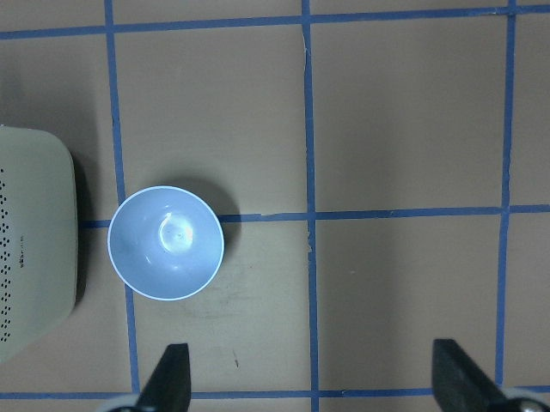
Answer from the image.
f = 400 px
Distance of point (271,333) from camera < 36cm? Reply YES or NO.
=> NO
